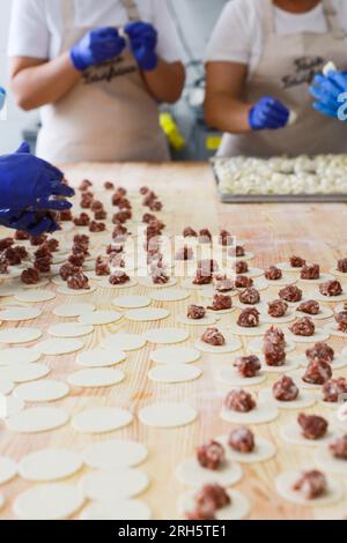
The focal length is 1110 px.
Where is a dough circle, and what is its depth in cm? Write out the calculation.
Pixel: (49, 501)
Edges: (14, 507), (82, 498)
Span in pixels = sqrt((82 - 14)**2 + (507 - 498)**2) = 69 px
Real span ~ 6.2 cm
Distance from the camera = focal length * real span / span in pixels = 1110 * 6.2 / 69 = 99.7 cm
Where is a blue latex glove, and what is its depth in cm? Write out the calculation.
Pixel: (96, 47)
Edges: (72, 60), (119, 36)
Span in pixels = sqrt((119 - 72)**2 + (60 - 36)**2) = 53 px
Real span ~ 12.5 cm
Distance from the camera = focal length * real span / span in pixels = 1110 * 12.5 / 53 = 261.8 cm
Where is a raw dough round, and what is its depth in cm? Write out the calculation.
Pixel: (221, 514)
Edges: (178, 503), (250, 508)
Span in pixels = sqrt((250 - 178)**2 + (508 - 503)**2) = 72 px
Real span ~ 6.4 cm
Distance from the camera = focal length * real span / span in pixels = 1110 * 6.4 / 72 = 98.7 cm
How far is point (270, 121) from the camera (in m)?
2.619
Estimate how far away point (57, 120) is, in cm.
288.0
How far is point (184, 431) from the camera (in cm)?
113.3
